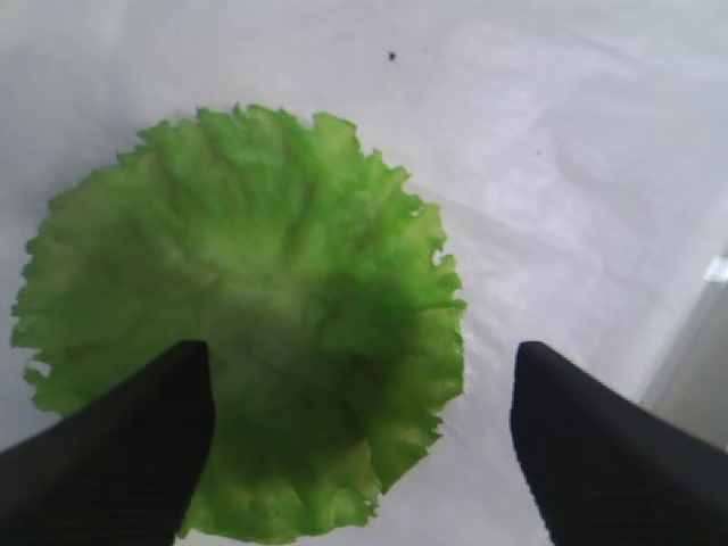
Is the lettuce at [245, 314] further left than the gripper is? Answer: yes
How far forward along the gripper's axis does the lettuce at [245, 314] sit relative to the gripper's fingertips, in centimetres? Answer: 2.7cm
